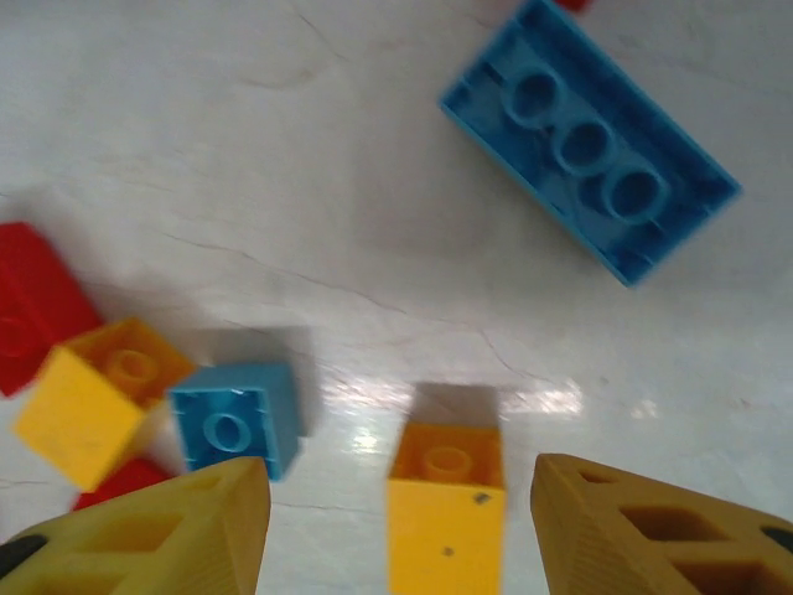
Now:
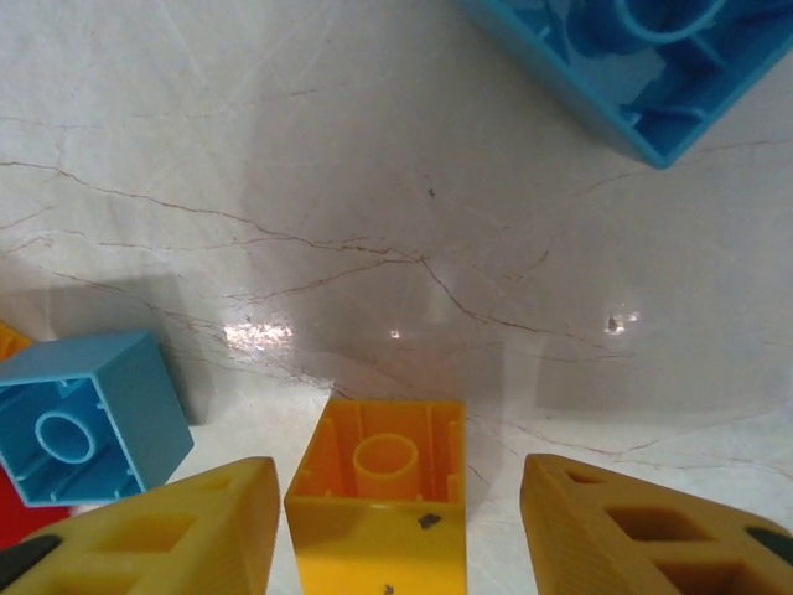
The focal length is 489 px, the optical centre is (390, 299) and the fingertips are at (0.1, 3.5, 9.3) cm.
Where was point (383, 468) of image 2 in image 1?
[447, 467]
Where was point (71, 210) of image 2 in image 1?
[247, 279]
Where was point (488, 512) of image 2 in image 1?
[512, 518]
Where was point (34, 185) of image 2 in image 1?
[225, 261]
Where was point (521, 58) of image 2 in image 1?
[543, 210]
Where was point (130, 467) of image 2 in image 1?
[273, 457]
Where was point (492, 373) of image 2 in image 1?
[523, 411]
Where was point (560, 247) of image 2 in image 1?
[572, 329]
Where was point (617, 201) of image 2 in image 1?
[610, 304]
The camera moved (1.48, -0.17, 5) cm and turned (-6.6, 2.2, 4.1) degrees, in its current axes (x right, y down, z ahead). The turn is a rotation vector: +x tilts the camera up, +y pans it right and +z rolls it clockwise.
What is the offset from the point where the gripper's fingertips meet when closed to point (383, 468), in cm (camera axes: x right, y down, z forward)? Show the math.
Match in image 1: (447, 467)
Lens distortion: small
Without the rotation = (447, 467) rotated by (6.6, -2.2, -4.1) degrees = (436, 402)
Shift in y = 402 - 468 = -66 px
Pixels from centre = 402 - 299 = 103 px
Depth = (focal length · move down - pixels from centre · move ahead) / shift = (489 · (-0.17) - 103 · 5) / (-66) = (-83.13 - 515) / (-66) = -598.13 / (-66) = 9.1 cm
Right of the camera = (x - centre x) · depth / focal length = (383 - 390) · 9.1 / 489 = -0.1 cm
Down from the camera = (y - centre y) · depth / focal length = (468 - 299) · 9.1 / 489 = 3.1 cm
Offset = (right, down, depth) - fingertips = (-0.1, 3.1, 9.1) - (0.1, 3.5, 9.3) = (-0.2, -0.4, -0.2) cm
Between the fingers? yes
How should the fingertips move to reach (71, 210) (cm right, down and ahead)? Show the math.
Match in image 1: (247, 279)
Lens distortion: small
Without the rotation = (247, 279) rotated by (6.6, -2.2, -4.1) degrees = (222, 233)
Shift in x = 222 - 71 = 151 px
Pixels from centre = 222 - 390 = -168 px
Depth = (focal length · move right - pixels from centre · move ahead) / shift = (489 · 1.48 - (-168) · 5) / 151 = (723.72 - (-840)) / 151 = 1563.72 / 151 = 10.4 cm
Right of the camera = (x - centre x) · depth / focal length = (71 - 390) · 10.4 / 489 = -6.8 cm
Down from the camera = (y - centre y) · depth / focal length = (210 - 299) · 10.4 / 489 = -1.9 cm
Offset = (right, down, depth) - fingertips = (-6.8, -1.9, 10.4) - (0.1, 3.5, 9.3) = (-6.9, -5.4, 1.1) cm
Between the fingers? no
